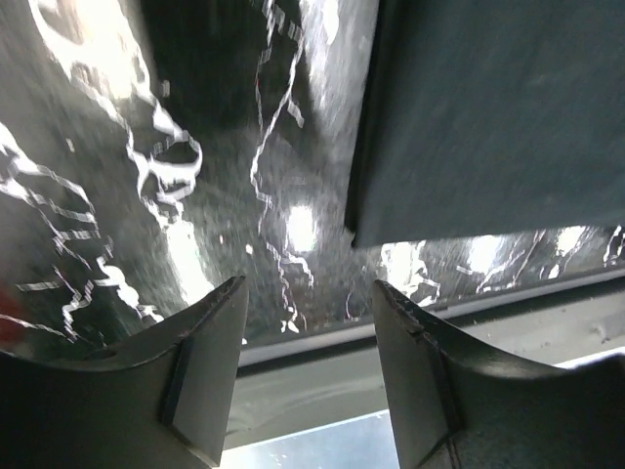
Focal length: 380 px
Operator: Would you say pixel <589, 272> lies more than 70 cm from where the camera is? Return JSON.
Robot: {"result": false}
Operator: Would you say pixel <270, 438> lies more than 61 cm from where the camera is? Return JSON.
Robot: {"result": false}
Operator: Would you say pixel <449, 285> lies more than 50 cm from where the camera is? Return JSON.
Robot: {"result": false}
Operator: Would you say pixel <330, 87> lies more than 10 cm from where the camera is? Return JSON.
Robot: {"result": true}
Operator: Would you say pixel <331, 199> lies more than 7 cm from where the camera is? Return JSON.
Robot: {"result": true}
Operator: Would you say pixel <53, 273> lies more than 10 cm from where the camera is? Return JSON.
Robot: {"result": true}
